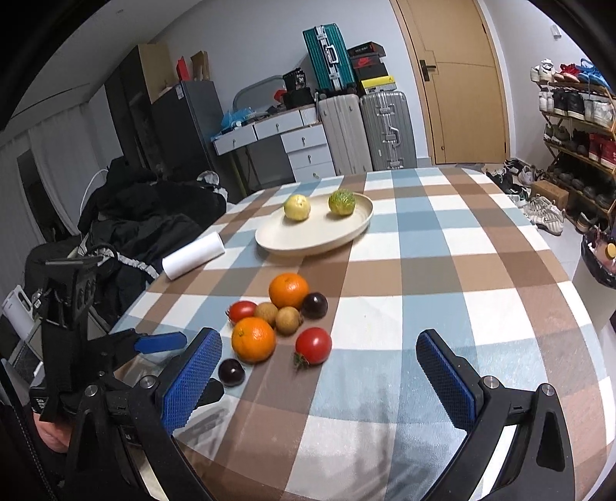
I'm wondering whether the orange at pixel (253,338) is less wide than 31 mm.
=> nope
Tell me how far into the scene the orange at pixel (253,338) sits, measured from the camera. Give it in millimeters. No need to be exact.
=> 208 mm
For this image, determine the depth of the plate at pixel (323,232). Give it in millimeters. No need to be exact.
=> 401 mm
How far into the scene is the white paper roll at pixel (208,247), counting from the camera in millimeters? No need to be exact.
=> 422 mm
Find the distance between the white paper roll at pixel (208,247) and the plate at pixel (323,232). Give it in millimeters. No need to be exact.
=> 225 mm
